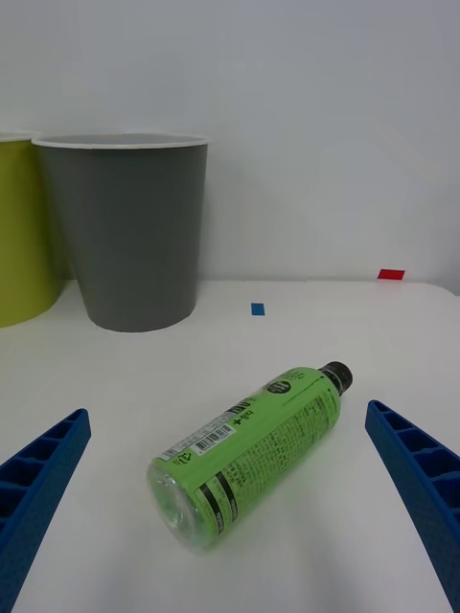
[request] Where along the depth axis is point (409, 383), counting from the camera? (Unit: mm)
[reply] The camera is 413 millimetres from point (409, 383).
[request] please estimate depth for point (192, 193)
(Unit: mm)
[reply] Roughly 444 millimetres.
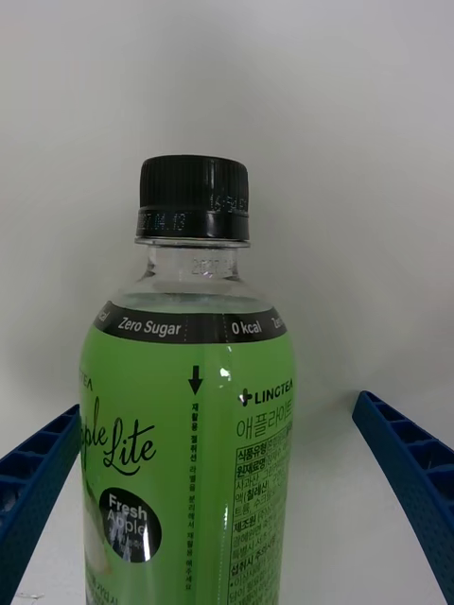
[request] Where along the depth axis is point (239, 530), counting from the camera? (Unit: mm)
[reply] The camera is 92 millimetres from point (239, 530).
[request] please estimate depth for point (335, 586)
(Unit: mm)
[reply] Roughly 153 millimetres.
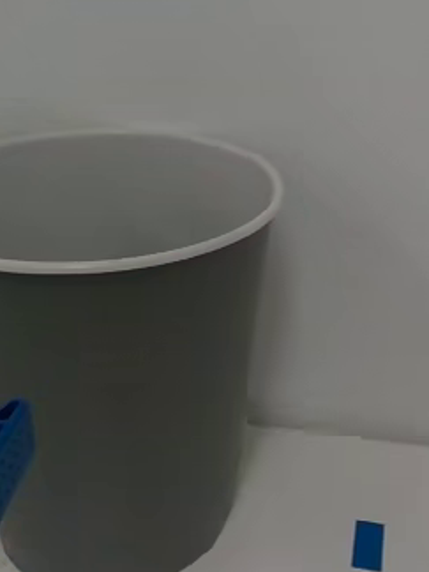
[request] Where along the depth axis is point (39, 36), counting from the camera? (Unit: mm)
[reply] The camera is 459 millimetres from point (39, 36).
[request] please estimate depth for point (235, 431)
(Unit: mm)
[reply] Roughly 439 millimetres.
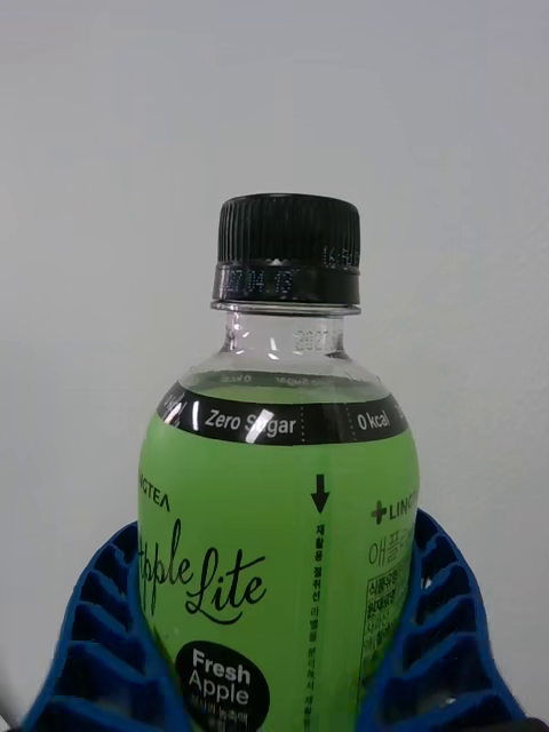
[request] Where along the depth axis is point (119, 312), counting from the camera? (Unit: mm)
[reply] The camera is 316 millimetres from point (119, 312).
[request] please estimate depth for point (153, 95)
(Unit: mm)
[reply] Roughly 287 millimetres.
